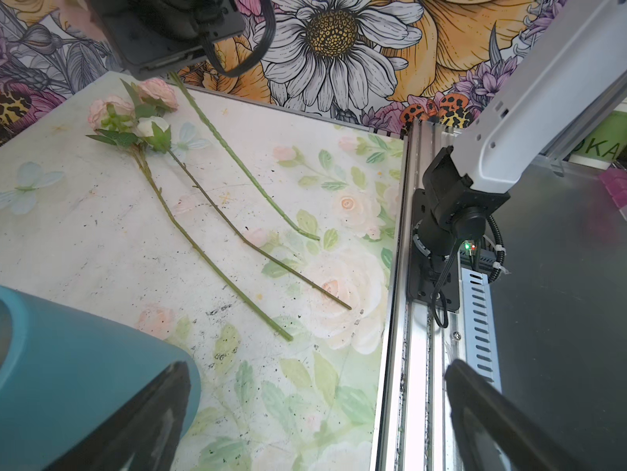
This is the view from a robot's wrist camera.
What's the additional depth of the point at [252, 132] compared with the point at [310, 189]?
My estimate is 7.2 cm.
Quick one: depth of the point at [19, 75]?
50.0 cm, roughly.
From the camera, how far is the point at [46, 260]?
It's roughly 37.1 cm from the lens.
